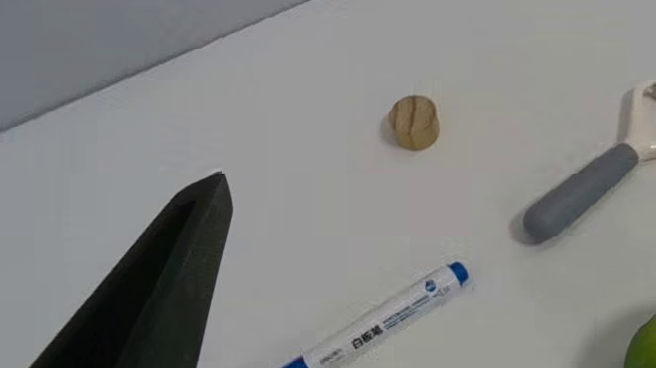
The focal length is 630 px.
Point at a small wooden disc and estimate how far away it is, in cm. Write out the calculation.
Pixel: (412, 116)
Edge pixels: (407, 96), (420, 149)
Apparent size = √((420 - 407)² + (149 - 96)²) = 55 px
True size ≈ 3.7 cm
Depth = focal length · true size / apparent size = 630 · 3.7 / 55 = 42.4 cm
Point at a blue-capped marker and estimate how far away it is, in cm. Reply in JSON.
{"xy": [424, 297], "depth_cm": 36.5}
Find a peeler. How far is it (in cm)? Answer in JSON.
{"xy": [554, 211], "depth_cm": 37.0}
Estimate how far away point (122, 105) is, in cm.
49.7
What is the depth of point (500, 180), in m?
0.413
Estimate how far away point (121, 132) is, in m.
0.484
